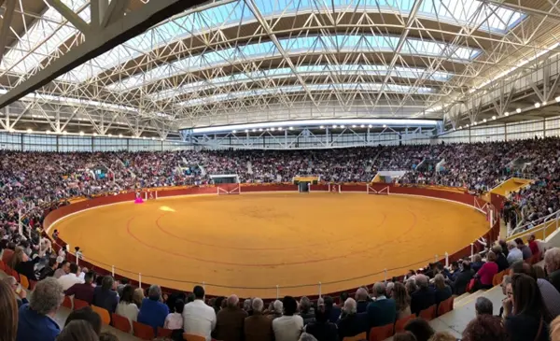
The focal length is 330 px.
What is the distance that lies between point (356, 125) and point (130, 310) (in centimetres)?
4065

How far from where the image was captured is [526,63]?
2303 centimetres

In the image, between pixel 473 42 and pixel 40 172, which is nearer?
pixel 473 42

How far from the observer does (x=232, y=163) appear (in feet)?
190

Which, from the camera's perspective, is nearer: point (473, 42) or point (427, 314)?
point (427, 314)

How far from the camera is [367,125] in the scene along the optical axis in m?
44.1

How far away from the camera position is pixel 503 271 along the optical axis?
8438mm

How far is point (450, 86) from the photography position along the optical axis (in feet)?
107

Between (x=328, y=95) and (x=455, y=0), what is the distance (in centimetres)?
2387

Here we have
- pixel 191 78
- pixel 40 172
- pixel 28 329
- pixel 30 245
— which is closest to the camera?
pixel 28 329

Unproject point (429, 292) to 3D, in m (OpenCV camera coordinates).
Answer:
(3.17, 2.59, 6.96)

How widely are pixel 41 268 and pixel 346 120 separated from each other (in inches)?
1476

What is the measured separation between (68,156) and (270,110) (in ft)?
94.4

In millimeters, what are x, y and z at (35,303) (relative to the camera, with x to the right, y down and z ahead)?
(-2208, 1194, 2959)

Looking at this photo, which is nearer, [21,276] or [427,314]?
[427,314]

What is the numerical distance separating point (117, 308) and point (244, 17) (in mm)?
19236

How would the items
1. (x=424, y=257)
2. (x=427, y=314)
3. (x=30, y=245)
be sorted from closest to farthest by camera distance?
(x=427, y=314), (x=30, y=245), (x=424, y=257)

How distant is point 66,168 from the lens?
1667 inches

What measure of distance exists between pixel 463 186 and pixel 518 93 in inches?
585

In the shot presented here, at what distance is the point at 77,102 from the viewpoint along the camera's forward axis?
34.0m

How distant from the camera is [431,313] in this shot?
6898 millimetres

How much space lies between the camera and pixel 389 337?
20.3ft

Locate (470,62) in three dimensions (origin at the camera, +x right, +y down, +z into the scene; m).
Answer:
(13.68, -7.76, 23.53)
